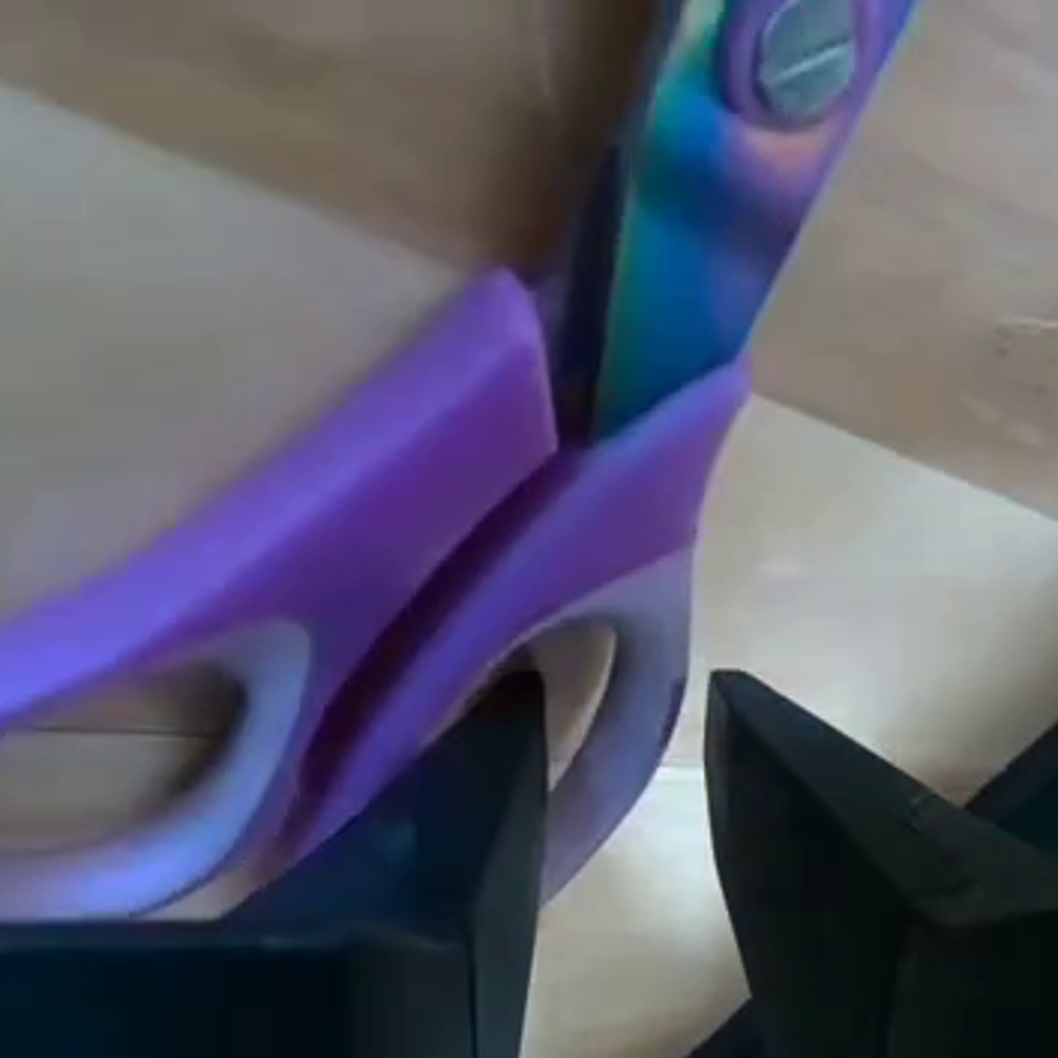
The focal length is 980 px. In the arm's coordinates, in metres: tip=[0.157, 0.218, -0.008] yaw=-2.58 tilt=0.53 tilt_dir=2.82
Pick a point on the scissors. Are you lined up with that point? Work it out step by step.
Scissors: at (424, 570)
Where the gripper would land: (616, 707)
Offset right in the image: about -0.020 m
Offset up in the image: about 0.029 m
Image right, in the arm's axes = (cos(yaw), sin(yaw)) = (cos(-2.58), sin(-2.58)) = (-0.846, -0.533)
Image up, in the arm's axes = (-sin(yaw), cos(yaw)) = (0.533, -0.846)
Move = offset right * image right + offset up * image up = -0.020 * (-0.846, -0.533) + 0.029 * (0.533, -0.846) = (0.032, -0.014) m
New position = tip + move = (0.157, 0.218) + (0.032, -0.014) = (0.189, 0.204) m
Distance to move = sqrt(0.032^2 + (-0.014)^2) = 0.035 m
Lined up (within 0.02 m)? 0.035 >= 0.02, so no
